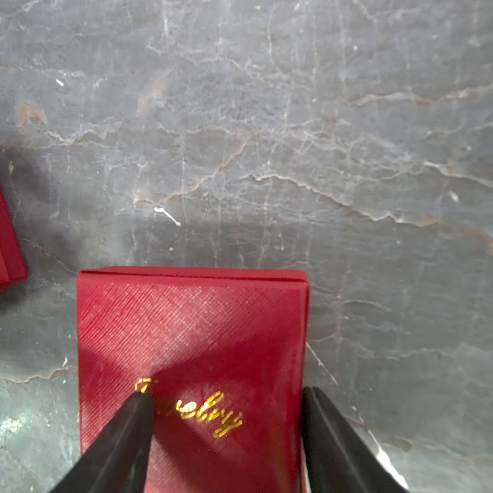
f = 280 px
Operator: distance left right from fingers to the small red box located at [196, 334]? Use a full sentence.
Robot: Lining my fingers up with the small red box located at [196, 334] takes a sideways move of 1.0 cm to the left.
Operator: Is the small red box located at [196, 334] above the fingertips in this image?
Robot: Yes.
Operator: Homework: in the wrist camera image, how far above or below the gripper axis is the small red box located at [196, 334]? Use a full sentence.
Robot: In the wrist view, the vertical jog that puts the tool tip in line with the small red box located at [196, 334] is 2.7 cm up.
